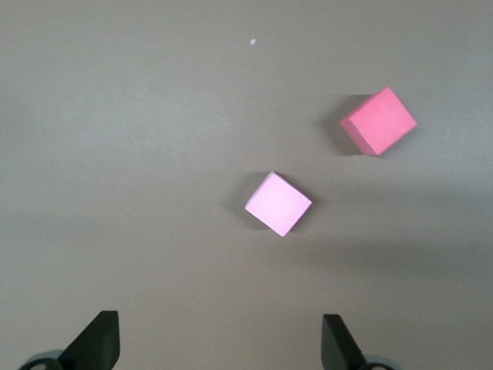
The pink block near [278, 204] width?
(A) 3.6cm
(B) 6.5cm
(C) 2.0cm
B
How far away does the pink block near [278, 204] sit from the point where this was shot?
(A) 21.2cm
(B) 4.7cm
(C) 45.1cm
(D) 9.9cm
C
